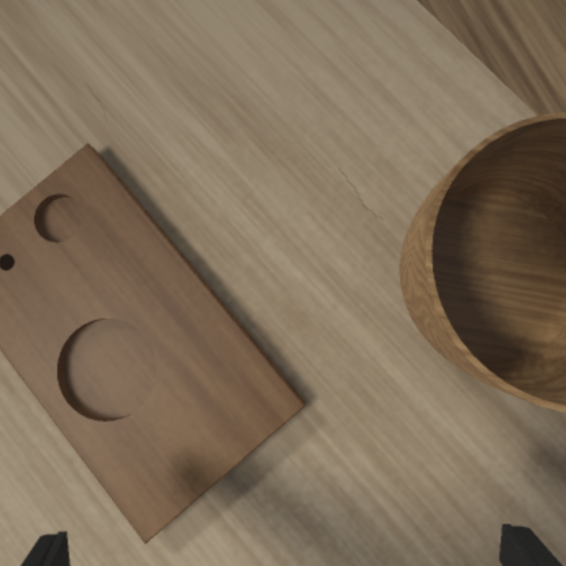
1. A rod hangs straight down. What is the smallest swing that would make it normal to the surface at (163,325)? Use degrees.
0
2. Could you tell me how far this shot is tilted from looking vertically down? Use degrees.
4
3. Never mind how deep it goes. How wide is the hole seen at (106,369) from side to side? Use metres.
0.03
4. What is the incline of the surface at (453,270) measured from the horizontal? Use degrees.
0
